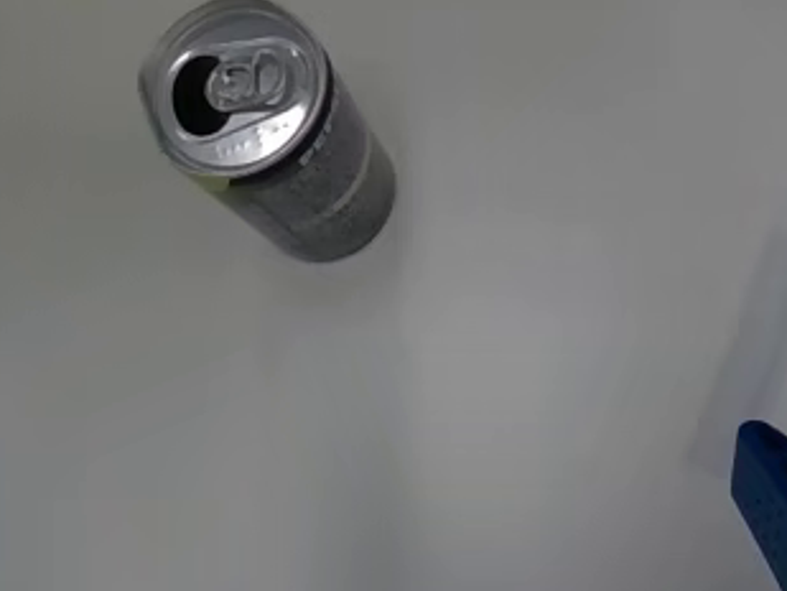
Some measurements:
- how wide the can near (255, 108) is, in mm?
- 47 mm
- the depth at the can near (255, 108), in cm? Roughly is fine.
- 26 cm
